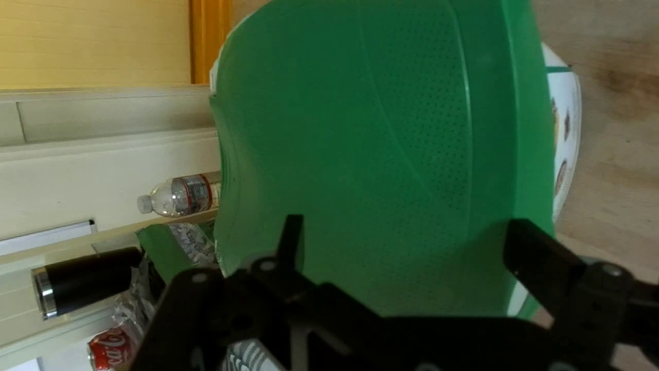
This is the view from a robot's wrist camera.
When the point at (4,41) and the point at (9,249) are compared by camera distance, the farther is the point at (4,41).
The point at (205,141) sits 7 ft from the camera.
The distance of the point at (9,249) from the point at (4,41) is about 4 ft.
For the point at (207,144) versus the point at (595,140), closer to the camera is the point at (595,140).
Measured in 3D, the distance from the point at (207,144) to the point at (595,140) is 6 ft.
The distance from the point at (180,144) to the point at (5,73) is 4 ft.
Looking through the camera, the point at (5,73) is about 7 ft away.
